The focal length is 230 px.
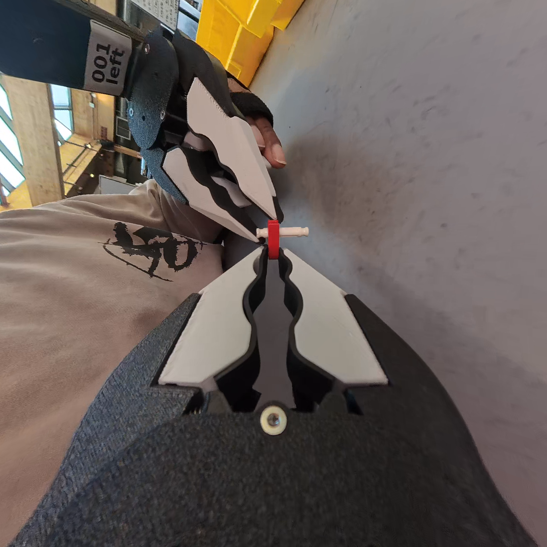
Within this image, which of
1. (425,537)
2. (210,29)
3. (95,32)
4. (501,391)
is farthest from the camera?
(210,29)

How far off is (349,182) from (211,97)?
0.330ft

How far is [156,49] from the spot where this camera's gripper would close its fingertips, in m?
0.16

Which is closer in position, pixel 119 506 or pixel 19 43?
pixel 119 506

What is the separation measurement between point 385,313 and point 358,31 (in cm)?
20.9

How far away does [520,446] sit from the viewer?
0.07 metres

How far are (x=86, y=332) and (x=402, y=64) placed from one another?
32.7 cm

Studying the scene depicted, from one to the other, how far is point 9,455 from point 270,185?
0.26m

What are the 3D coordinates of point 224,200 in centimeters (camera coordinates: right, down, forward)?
(-3.5, -5.2, 16.2)

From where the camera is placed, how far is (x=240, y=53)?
366mm

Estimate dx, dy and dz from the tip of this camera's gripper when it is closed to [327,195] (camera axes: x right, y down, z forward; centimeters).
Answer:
(4.1, -4.4, 1.9)

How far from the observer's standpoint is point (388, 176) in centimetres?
12.6

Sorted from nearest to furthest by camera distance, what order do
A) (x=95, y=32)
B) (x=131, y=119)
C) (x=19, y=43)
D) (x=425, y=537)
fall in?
(x=425, y=537)
(x=19, y=43)
(x=95, y=32)
(x=131, y=119)

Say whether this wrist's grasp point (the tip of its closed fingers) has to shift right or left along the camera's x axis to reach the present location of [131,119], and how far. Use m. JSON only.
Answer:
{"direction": "left", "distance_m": 0.114}

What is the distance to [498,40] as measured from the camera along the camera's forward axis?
0.09m

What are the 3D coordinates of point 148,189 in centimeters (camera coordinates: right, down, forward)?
(-20.8, -14.0, 38.2)

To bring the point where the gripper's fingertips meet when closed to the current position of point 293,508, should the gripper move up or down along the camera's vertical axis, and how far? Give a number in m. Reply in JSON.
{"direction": "down", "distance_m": 0.055}

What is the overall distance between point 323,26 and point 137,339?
0.36 meters

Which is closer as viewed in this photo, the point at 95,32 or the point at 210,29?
the point at 95,32

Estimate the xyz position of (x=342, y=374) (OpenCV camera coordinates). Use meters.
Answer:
(0.020, 0.029, 0.066)

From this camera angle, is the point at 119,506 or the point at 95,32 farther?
the point at 95,32

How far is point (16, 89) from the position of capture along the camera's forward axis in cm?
360.8

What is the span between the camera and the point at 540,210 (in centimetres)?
7.3

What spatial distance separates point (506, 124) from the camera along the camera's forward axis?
8.4 cm

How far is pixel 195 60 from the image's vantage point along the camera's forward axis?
141mm

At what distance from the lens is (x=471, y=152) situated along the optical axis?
0.303ft

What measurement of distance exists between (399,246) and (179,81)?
172mm
